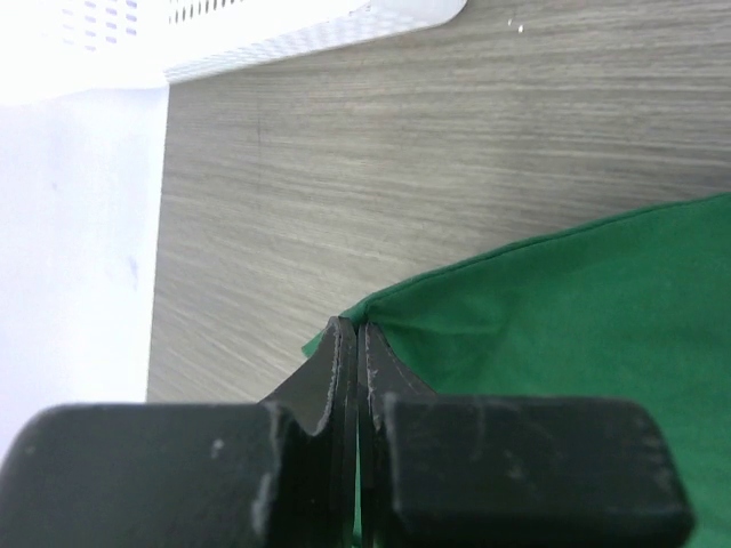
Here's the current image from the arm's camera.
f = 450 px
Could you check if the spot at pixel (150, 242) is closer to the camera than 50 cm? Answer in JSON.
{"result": true}

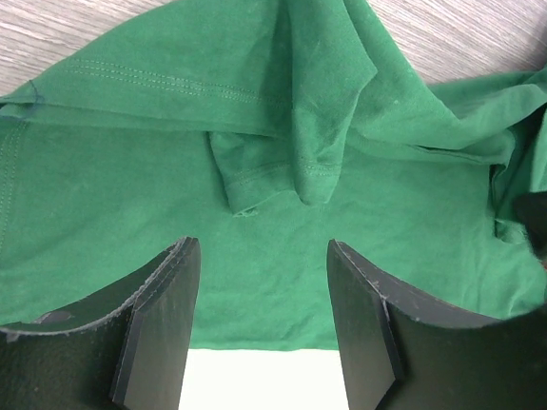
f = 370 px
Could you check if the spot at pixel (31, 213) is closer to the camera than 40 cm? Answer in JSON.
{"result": true}

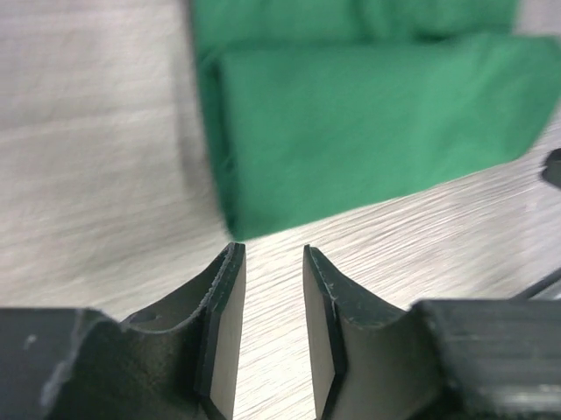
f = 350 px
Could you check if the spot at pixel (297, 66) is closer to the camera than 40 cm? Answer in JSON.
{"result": true}

